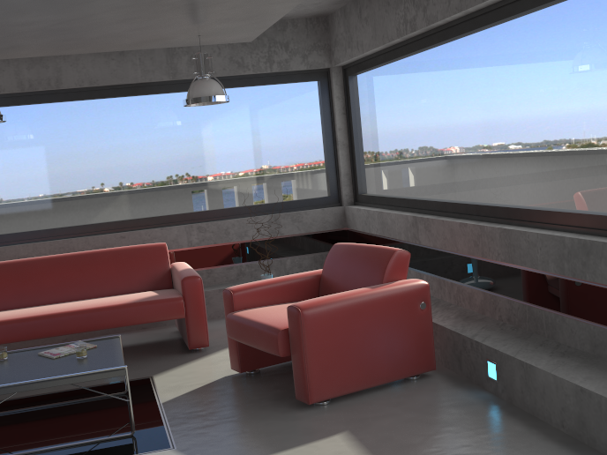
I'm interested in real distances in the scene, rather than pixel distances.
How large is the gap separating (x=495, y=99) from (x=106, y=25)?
111 inches

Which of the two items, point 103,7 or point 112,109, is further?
point 112,109

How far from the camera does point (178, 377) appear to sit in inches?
232

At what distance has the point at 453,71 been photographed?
6182 millimetres

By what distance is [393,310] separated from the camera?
5149mm

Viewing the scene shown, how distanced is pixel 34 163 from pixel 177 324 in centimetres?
225

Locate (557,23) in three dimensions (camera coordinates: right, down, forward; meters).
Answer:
(1.53, -1.23, 4.82)

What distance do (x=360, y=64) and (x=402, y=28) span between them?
1.44m

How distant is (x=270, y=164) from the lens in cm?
847

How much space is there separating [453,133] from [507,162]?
2.70 feet

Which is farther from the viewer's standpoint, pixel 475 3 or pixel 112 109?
pixel 112 109

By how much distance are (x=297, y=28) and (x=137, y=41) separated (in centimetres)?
232

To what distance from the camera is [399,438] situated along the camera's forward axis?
430cm

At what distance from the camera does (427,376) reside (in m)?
5.37

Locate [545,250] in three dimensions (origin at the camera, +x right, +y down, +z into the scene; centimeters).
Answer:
(148, 14, 487)

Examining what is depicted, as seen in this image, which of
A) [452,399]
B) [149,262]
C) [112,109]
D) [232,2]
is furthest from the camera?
[112,109]

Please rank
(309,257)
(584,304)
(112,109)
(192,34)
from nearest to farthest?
(584,304) → (192,34) → (112,109) → (309,257)

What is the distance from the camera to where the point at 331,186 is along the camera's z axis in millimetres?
8608

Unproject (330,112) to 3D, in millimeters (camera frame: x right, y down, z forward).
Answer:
(289, -1248, 8545)

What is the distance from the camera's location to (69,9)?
488 centimetres

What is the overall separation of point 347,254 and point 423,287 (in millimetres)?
734

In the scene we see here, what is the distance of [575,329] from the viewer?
184 inches

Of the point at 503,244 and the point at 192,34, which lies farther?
the point at 192,34
